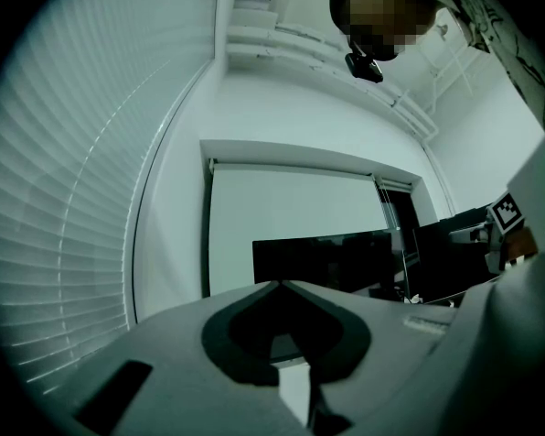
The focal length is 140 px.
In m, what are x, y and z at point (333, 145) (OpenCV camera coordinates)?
(0.401, -0.482, 0.803)

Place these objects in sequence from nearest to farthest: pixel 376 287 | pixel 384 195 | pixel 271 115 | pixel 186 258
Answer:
pixel 376 287, pixel 186 258, pixel 271 115, pixel 384 195

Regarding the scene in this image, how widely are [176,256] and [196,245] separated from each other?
0.704ft

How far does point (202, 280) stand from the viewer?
659mm

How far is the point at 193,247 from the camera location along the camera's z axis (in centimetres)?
58.0

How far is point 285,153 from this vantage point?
776 mm

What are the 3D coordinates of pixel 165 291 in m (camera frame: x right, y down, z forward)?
(-0.308, 0.212, 0.313)

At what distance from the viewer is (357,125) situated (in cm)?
101.5

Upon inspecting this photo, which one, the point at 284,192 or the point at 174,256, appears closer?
the point at 174,256

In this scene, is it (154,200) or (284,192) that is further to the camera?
(284,192)

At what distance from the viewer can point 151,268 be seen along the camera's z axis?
0.272 m

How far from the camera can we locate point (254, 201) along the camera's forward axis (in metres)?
0.737

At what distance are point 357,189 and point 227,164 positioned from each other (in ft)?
3.031

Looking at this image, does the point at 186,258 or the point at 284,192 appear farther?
the point at 284,192

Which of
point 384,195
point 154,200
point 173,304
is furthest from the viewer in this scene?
point 384,195

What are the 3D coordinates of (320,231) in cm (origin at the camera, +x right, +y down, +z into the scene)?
(27.4, 7.6, 76.0)

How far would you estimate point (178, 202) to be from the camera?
1.471ft

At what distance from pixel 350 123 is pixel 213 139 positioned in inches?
45.66

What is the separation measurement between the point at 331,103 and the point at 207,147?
126.8 centimetres

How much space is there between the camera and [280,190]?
2.578 ft

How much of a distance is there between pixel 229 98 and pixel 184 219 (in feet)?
2.988

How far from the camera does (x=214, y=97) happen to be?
73.9cm

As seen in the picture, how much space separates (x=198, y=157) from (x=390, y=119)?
2.609m
